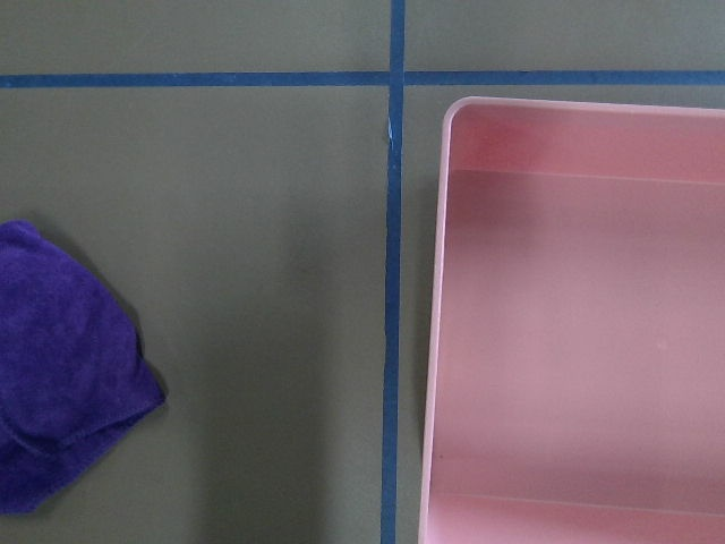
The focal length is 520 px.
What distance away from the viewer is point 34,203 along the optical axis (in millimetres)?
385

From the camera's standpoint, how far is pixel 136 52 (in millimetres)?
387

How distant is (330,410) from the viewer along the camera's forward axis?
0.363 metres

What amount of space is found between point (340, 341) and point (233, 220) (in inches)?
4.54

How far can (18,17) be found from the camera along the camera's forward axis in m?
0.395

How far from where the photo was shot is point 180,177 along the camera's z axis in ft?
1.245

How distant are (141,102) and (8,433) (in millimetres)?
246

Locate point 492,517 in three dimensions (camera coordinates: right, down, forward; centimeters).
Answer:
(8.3, 16.0, 33.8)

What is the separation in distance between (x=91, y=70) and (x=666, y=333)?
0.449 m

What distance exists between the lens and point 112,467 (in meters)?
0.371

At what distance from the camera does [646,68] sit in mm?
365

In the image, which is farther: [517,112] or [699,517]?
[699,517]

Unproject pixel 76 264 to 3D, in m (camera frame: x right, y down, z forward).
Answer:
(-0.201, -0.004, 0.366)

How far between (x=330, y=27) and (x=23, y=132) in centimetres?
24.1

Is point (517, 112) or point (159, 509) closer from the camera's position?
point (517, 112)

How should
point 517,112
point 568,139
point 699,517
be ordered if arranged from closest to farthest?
point 517,112
point 568,139
point 699,517

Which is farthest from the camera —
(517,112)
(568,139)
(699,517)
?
(699,517)

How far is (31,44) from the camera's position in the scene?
0.393 metres

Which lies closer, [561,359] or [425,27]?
[561,359]

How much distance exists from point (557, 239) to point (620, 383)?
0.104m

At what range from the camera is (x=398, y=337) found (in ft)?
1.192

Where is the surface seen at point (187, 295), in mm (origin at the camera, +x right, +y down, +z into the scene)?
(-126, 18, 375)

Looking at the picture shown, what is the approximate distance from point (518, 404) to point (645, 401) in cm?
8.3
